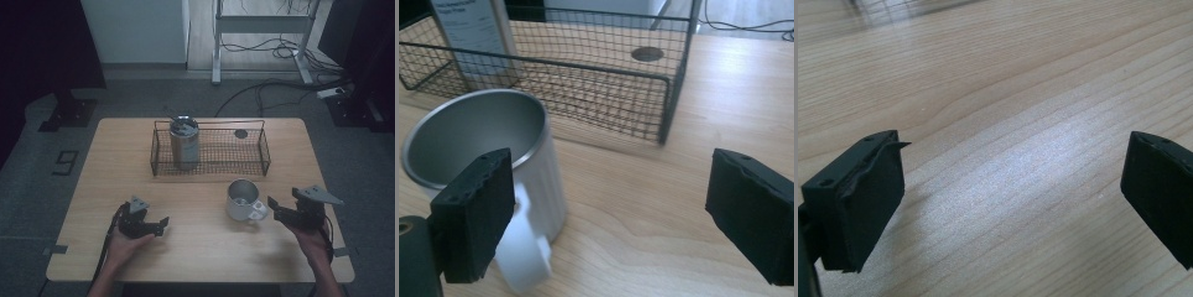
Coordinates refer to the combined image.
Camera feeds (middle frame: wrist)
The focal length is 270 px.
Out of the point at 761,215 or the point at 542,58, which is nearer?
the point at 761,215

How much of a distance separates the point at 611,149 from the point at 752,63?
0.823 ft

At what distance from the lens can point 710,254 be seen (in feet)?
0.659

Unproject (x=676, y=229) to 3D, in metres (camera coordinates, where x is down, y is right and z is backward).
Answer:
(0.064, 0.063, -0.216)

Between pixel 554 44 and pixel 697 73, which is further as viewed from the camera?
pixel 554 44

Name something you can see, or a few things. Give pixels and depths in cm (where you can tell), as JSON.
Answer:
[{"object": "basket", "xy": [573, 80], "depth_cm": 37.8}, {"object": "mug", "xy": [487, 149]}]

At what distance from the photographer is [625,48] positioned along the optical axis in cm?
43.5

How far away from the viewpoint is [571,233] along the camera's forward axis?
0.219 m

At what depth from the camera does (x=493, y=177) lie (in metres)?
0.075

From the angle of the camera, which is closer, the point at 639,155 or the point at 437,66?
the point at 639,155

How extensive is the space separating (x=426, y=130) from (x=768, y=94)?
35.6 cm

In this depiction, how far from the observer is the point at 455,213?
6.1cm

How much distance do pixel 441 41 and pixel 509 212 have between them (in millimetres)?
560

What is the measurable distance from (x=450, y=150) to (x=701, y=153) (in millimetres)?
222

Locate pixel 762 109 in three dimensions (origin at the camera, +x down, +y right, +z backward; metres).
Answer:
(-0.044, 0.187, -0.308)

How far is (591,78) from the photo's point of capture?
376 millimetres

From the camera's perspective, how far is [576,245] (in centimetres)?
21.2

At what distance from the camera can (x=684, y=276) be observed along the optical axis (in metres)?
0.191
